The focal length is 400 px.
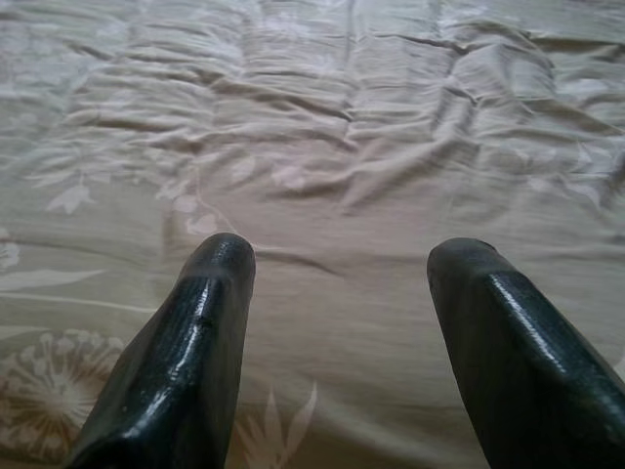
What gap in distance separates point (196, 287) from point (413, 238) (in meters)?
0.27

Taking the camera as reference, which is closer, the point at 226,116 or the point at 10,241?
the point at 10,241

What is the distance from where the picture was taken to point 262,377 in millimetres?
244

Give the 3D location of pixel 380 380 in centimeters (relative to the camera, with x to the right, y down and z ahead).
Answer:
(4.3, 9.4, 25.0)

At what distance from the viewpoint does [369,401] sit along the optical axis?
0.804 ft

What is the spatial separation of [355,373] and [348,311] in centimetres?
4.3

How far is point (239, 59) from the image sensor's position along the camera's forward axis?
0.48 meters

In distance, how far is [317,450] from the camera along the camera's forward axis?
0.24 m

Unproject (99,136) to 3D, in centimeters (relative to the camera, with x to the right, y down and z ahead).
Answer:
(-20.0, -9.0, 36.3)

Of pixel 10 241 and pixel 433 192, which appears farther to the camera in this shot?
pixel 433 192

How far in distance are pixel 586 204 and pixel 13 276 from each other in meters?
0.48

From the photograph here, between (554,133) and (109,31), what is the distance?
1.799 feet

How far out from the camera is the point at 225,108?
1.352 feet

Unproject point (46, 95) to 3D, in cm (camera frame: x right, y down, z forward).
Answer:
(-26.9, -13.9, 39.2)

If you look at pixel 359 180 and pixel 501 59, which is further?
pixel 501 59

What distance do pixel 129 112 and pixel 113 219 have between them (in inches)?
5.59

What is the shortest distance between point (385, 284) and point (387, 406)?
8.5 cm

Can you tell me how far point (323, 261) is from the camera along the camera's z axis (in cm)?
29.9

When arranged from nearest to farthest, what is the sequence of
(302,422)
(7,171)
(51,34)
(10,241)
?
(302,422), (10,241), (7,171), (51,34)

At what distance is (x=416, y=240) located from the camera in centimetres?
32.2

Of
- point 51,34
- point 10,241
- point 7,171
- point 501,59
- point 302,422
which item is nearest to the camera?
point 302,422

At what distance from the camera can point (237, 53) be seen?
49.1cm

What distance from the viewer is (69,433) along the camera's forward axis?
0.24 meters
